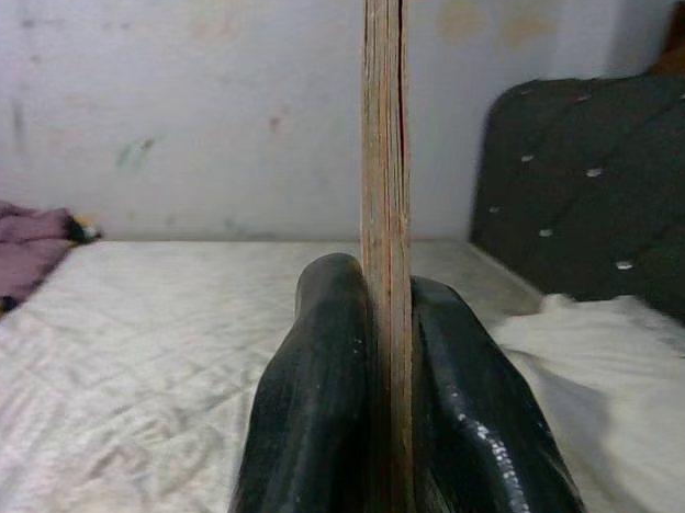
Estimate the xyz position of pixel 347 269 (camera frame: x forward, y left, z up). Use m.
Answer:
(0.085, -0.001, -0.002)

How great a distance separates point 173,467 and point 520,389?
665 mm

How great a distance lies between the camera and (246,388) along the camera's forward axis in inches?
30.81

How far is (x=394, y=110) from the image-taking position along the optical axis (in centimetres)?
8.0

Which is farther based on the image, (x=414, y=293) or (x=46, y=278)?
(x=46, y=278)

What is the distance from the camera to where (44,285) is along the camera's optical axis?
112.3 cm

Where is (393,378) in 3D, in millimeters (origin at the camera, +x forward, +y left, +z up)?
(74, -8, -20)

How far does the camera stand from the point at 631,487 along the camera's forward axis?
53.6 centimetres

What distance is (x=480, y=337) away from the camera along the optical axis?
0.068 metres

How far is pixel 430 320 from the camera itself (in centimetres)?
7.1

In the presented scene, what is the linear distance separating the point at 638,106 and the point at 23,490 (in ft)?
4.095

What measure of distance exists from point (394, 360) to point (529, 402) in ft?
0.071

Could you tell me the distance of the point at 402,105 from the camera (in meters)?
0.080

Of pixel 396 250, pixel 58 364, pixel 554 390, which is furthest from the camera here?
pixel 58 364

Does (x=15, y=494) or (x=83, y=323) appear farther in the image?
(x=83, y=323)

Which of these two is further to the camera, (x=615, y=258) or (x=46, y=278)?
(x=46, y=278)

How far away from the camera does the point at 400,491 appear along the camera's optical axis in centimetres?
7.0

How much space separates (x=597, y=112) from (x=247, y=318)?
3.089ft

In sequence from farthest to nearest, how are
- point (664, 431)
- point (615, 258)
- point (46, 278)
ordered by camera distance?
point (46, 278) > point (615, 258) > point (664, 431)

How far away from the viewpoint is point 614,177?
0.974 metres

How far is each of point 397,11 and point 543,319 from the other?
2.751 ft

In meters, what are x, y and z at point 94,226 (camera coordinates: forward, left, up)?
(1.453, 0.797, 0.097)
